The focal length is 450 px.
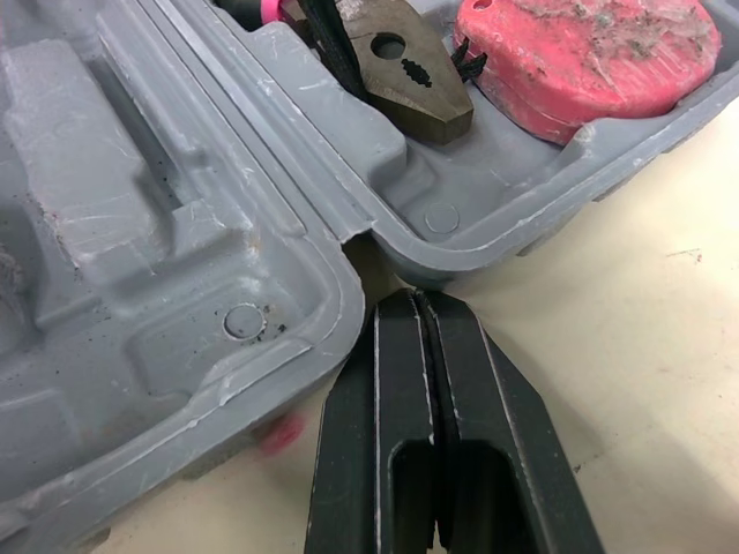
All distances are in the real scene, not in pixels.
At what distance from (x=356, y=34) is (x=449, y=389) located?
0.09 meters

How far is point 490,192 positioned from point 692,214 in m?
0.06

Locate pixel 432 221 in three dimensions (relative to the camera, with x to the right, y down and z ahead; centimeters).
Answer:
(1.3, -1.3, 10.0)

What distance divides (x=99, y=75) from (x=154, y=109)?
0.094 ft

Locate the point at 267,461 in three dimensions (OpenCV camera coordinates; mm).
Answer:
(-19, 34, 84)

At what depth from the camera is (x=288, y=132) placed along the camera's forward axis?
0.09m

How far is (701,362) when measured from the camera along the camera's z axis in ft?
0.32

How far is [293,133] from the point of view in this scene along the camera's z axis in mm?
92

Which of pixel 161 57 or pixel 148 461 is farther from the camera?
pixel 161 57

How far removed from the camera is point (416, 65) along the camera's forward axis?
0.10m

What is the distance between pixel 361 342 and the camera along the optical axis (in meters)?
0.08

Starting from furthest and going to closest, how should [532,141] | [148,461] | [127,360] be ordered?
[532,141] → [127,360] → [148,461]

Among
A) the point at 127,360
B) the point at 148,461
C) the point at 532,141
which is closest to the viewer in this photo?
the point at 148,461

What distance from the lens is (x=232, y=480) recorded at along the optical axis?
82mm

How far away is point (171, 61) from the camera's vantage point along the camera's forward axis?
0.10 metres

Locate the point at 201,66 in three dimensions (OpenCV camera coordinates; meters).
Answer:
(-0.038, -0.047, 0.101)

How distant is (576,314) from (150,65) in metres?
0.11

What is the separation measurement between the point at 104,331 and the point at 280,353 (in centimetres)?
4.0

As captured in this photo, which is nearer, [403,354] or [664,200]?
[403,354]

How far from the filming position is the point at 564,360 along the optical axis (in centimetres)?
9.6

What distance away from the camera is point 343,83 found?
3.94 inches

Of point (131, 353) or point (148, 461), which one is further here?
point (131, 353)

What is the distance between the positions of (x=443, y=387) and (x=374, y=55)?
80 mm
